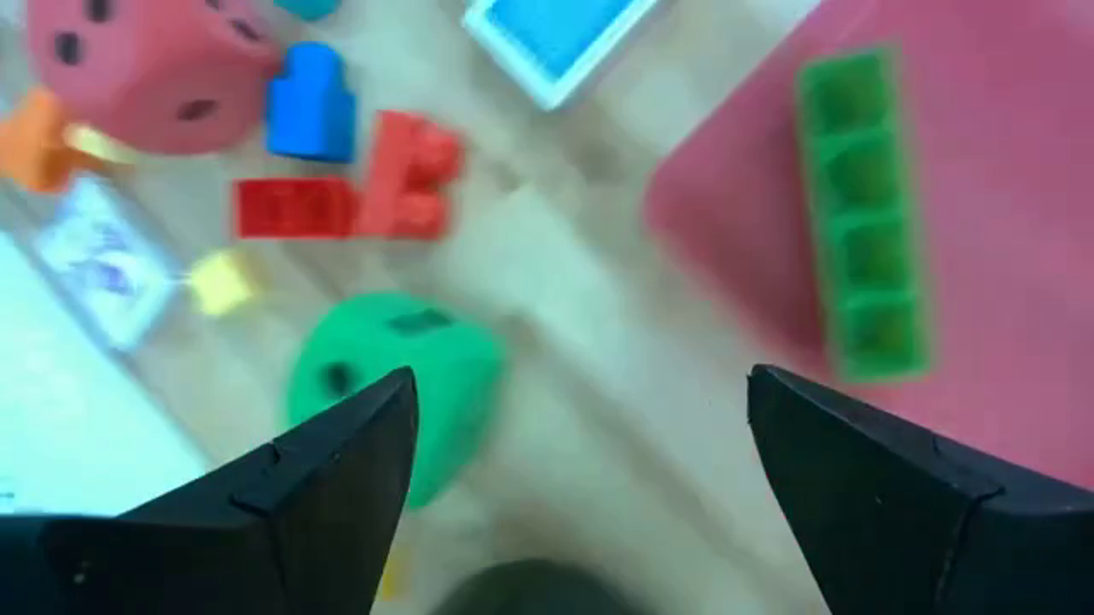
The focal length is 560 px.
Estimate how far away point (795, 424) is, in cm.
9.0
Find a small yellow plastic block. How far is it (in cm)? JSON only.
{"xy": [223, 284], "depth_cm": 32.3}
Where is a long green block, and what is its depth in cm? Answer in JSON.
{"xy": [852, 122], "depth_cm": 21.3}
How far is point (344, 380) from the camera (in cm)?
23.7
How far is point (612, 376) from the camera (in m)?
0.286
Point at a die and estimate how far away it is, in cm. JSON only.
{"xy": [158, 69], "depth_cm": 25.2}
